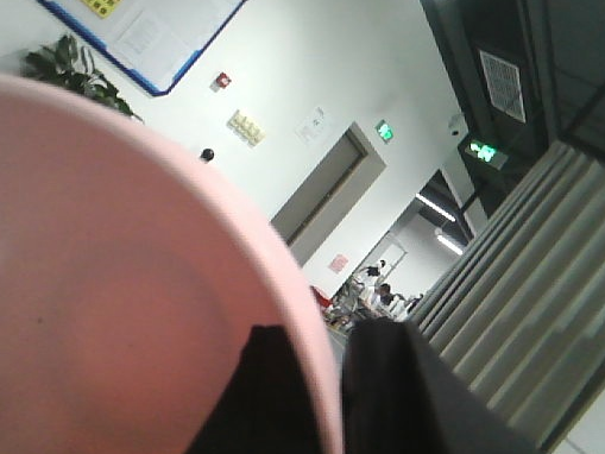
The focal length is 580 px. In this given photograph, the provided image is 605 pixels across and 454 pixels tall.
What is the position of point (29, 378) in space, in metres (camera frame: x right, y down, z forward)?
(-0.072, 0.040, 0.159)

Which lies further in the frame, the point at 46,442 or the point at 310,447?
the point at 46,442

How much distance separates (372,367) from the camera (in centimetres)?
9.9

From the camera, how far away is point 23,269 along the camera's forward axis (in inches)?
5.89

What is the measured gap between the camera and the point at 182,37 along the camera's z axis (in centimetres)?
282.0

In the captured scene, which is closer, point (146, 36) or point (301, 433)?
point (301, 433)

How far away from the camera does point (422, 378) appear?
0.09 meters

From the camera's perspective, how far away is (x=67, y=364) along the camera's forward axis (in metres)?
0.16

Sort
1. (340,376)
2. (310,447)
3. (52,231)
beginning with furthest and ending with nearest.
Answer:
(52,231), (340,376), (310,447)

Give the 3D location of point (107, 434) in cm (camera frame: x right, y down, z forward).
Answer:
(-5.2, 5.5, 16.1)

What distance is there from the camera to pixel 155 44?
2.76 m

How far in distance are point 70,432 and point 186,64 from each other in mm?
2928

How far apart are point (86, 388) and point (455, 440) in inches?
4.47

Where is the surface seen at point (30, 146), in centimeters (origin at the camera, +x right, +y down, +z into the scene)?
(-5.5, -1.6, 12.1)

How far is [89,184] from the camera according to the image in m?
0.13

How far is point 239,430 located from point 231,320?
6.6cm

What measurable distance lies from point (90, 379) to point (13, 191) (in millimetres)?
56

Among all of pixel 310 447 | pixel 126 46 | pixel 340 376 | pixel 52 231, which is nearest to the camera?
pixel 310 447

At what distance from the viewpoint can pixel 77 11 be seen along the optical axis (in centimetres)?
248.7

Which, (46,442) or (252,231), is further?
(46,442)

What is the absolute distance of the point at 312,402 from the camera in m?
0.09

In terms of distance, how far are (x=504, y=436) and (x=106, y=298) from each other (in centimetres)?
10.9
